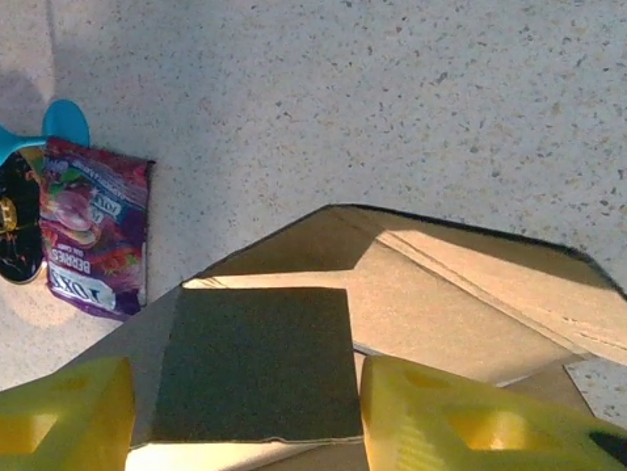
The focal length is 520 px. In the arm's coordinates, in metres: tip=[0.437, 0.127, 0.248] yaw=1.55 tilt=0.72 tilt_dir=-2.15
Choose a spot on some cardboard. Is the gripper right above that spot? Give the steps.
Cardboard: pixel (245, 386)
Where the gripper would land: (260, 372)
Error right in the image ≈ -0.002 m
Error up in the image ≈ -0.003 m
Image right, in the arm's axes = (cos(yaw), sin(yaw)) = (cos(1.55), sin(1.55)) = (0.021, 1.000)
Image up, in the arm's axes = (-sin(yaw), cos(yaw)) = (-1.000, 0.021)
Move = error right × image right + error up × image up = -0.002 × (0.021, 1.000) + (-0.003) × (-1.000, 0.021) = (0.003, -0.002) m
New position = tip + move = (0.437, 0.127) + (0.003, -0.002) = (0.440, 0.125) m
Length of the move = √(0.003² + (-0.002)²) = 0.004 m
Lined up (within 0.02 m)? 0.004 < 0.02, so yes
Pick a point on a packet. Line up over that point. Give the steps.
Packet: pixel (95, 189)
Where the gripper would land: (260, 372)
Error right in the image ≈ -0.302 m
Error up in the image ≈ 0.003 m
Image right, in the arm's axes = (cos(yaw), sin(yaw)) = (cos(1.55), sin(1.55)) = (0.021, 1.000)
Image up, in the arm's axes = (-sin(yaw), cos(yaw)) = (-1.000, 0.021)
Move = error right × image right + error up × image up = -0.302 × (0.021, 1.000) + 0.003 × (-1.000, 0.021) = (-0.009, -0.302) m
New position = tip + move = (0.437, 0.127) + (-0.009, -0.302) = (0.428, -0.175) m
Length of the move = √((-0.009)² + (-0.302)²) = 0.302 m
Lined up to begin with (within 0.02 m)? 0.302 ≥ 0.02, so no
